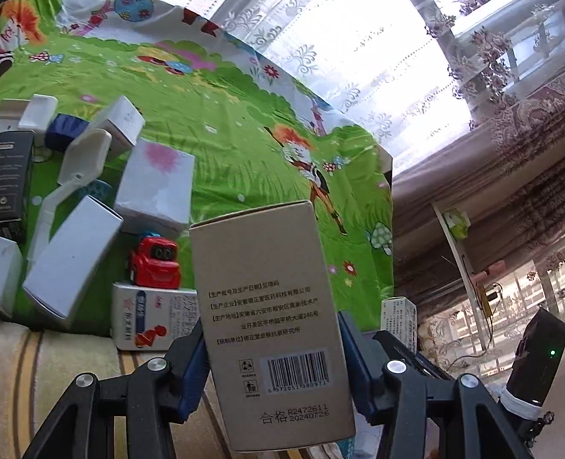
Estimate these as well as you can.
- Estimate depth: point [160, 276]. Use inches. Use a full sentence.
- In this image, the depth of point [160, 276] is roughly 6.1 in.
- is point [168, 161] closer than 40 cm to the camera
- Yep.
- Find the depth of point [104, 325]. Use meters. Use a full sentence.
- Point [104, 325] is at a depth of 0.150 m.
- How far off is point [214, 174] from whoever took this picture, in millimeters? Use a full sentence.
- Point [214, 174] sits 310 mm from the camera.
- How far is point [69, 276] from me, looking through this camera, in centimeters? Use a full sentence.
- Point [69, 276] has a depth from the camera of 11.7 cm.
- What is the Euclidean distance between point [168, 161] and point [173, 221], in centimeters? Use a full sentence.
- The vector from point [168, 161] to point [173, 221] has a length of 6.5 cm.
